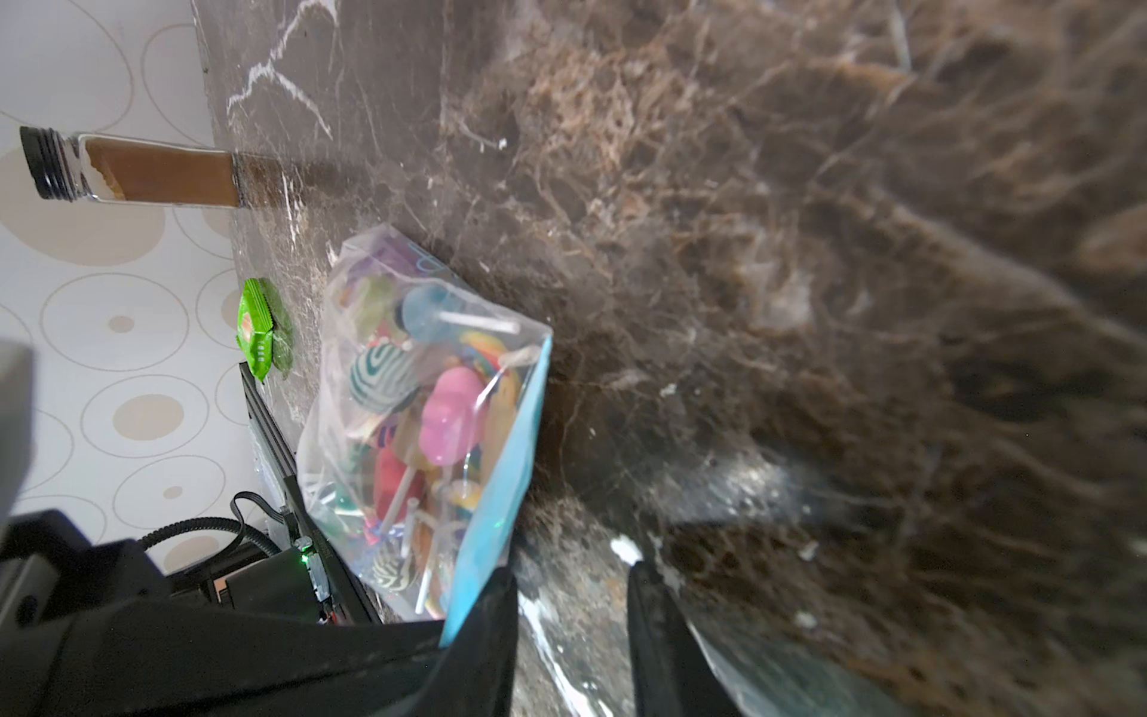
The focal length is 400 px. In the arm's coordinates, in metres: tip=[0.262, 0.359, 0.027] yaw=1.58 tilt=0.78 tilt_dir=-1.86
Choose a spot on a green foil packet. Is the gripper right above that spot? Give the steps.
Green foil packet: pixel (256, 330)
Where the gripper would land: (614, 550)
Gap right in the image ≈ -0.366 m
Gap up in the image ≈ 0.007 m
Image right, in the arm's axes = (cos(yaw), sin(yaw)) = (cos(1.58), sin(1.58)) = (-0.009, 1.000)
Image up, in the arm's axes = (-sin(yaw), cos(yaw)) = (-1.000, -0.009)
Move = gap right · image right + gap up · image up = -0.366 · (-0.009, 1.000) + 0.007 · (-1.000, -0.009) = (-0.004, -0.366) m
Goal = tip + move = (0.262, 0.359) + (-0.004, -0.366) = (0.258, -0.007) m
Length of the move = √((-0.004)² + (-0.366)²) = 0.366 m
Lined up (within 0.02 m)? 0.366 ≥ 0.02, so no
